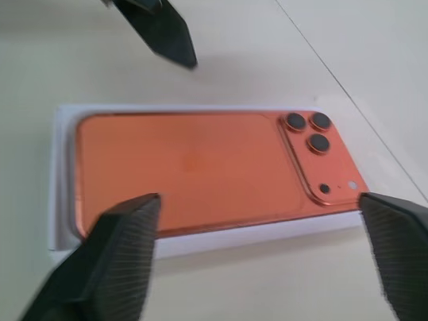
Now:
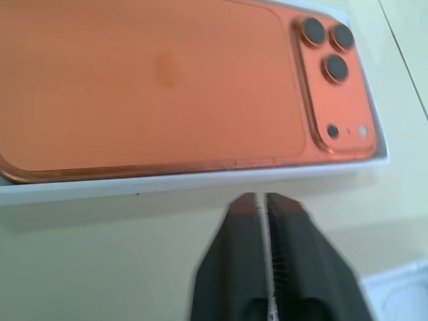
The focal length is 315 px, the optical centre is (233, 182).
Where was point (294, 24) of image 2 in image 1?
moved
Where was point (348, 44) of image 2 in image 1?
moved
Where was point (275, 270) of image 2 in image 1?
on the gripper
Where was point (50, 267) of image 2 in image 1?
out of view
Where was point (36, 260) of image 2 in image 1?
out of view
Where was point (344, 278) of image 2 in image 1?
on the gripper
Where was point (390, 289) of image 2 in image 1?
out of view
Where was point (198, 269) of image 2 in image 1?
on the gripper
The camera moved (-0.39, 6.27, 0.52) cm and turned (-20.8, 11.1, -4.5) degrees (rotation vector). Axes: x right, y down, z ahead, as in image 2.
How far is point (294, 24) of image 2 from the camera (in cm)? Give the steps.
Match in image 1: it moved, so can't triangulate
Estimated depth ≈ 15.8 cm
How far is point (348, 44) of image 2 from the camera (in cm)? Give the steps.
Match in image 1: it moved, so can't triangulate
Estimated depth ≈ 16.8 cm
